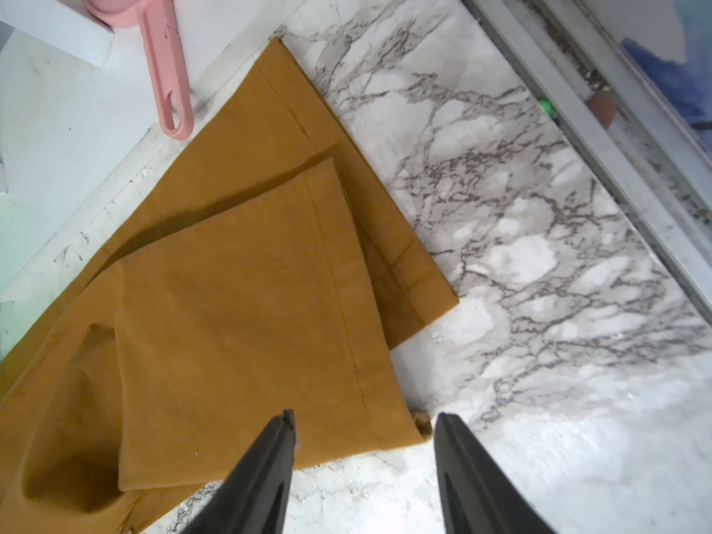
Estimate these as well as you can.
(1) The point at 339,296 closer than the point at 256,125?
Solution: Yes.
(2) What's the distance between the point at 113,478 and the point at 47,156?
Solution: 23.6 centimetres.
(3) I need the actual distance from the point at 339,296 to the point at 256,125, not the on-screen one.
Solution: 11.2 centimetres.
